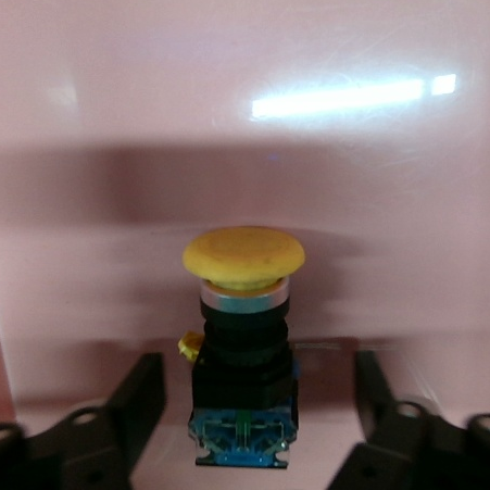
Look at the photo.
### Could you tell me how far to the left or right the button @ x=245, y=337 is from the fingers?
Left 0.004 metres.

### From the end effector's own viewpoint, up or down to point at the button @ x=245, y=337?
Up.

